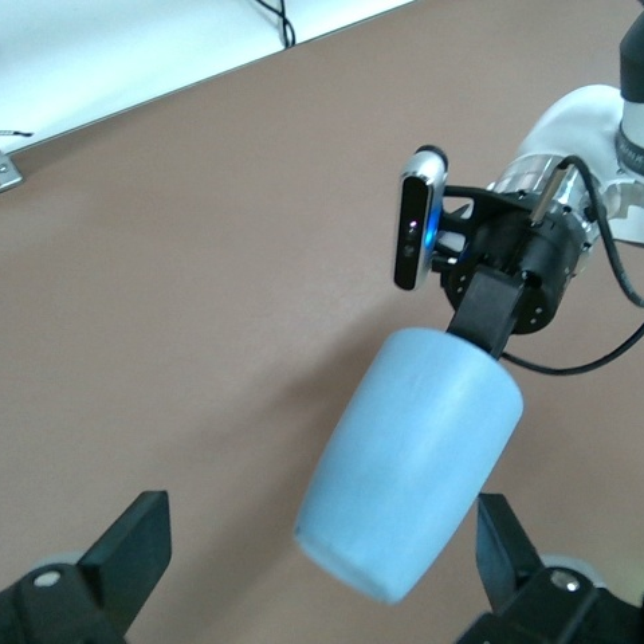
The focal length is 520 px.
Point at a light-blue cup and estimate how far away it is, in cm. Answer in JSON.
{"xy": [434, 412], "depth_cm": 18.8}
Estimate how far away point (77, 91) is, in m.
0.635
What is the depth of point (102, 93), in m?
0.651
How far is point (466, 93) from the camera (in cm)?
85.0
